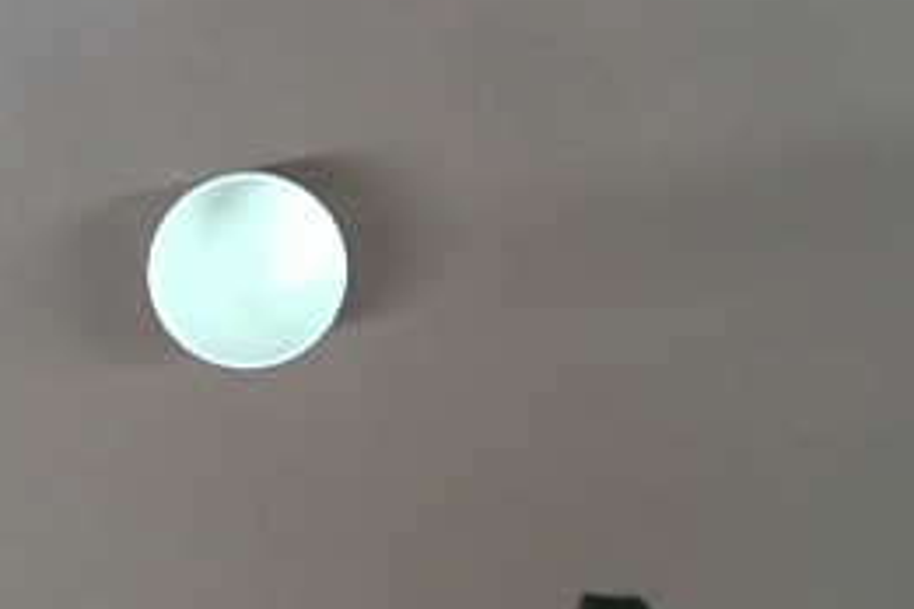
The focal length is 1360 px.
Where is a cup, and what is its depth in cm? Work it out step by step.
Position in the image: (243, 260)
Opposite edges: (148, 271), (344, 271)
Span in the image = 344 - 148 = 196 px
Physical span ≈ 7.8 cm
Depth = focal length · physical span / span in the image = 1360 · 7.8 / 196 = 54.1 cm
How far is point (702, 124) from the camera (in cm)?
59.7
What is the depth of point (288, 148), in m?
0.604
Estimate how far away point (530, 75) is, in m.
0.597
